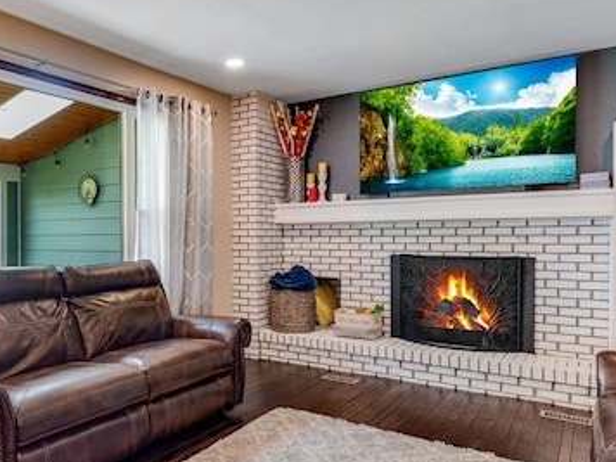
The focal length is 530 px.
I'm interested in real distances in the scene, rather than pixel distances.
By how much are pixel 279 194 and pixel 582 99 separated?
2437 millimetres

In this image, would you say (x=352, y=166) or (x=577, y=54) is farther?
(x=352, y=166)

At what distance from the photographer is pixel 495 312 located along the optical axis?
417 cm

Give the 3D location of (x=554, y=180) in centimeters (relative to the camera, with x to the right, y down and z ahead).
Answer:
(169, -34, 401)

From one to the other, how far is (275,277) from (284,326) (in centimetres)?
44

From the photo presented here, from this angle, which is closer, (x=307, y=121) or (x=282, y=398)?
(x=282, y=398)

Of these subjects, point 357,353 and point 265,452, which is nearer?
point 265,452

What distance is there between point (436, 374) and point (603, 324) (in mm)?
1146

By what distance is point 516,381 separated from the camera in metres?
3.83

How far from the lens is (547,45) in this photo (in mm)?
3873

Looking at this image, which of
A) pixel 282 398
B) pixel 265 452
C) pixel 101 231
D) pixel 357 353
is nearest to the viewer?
pixel 265 452

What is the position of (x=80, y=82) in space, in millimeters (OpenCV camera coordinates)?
(-1515, -988, 3384)

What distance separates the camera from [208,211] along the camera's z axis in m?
4.32

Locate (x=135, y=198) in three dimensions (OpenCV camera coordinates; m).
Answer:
(-1.28, -0.24, 3.79)

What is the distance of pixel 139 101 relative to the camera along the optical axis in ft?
12.3

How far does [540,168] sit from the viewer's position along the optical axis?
4056 millimetres

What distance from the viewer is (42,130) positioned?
5.13m

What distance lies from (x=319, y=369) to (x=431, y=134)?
2099 millimetres

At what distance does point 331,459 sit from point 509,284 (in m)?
2.20

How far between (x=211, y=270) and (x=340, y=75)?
6.16 feet

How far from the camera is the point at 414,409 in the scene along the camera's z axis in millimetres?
3458

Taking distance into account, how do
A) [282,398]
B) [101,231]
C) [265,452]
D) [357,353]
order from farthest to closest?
[101,231], [357,353], [282,398], [265,452]

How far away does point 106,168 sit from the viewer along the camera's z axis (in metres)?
5.18
